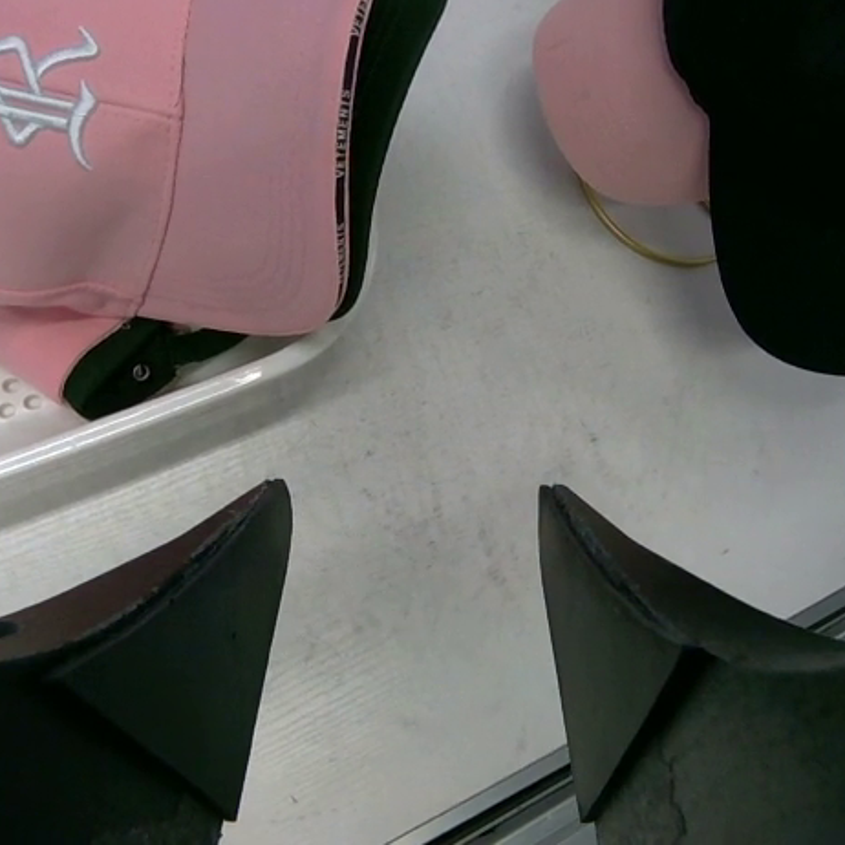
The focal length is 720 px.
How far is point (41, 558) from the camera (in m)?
0.338
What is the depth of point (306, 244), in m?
0.242
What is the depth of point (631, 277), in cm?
45.9
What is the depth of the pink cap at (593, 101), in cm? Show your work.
Actual size ≈ 6.8 cm
Endpoints: (545, 116), (678, 76)
Size in pixels = √((678 − 545)² + (116 − 76)²) = 139 px
Distance = focal length × actual size ÷ size in pixels = 720 × 6.8 ÷ 139 = 35.2 cm
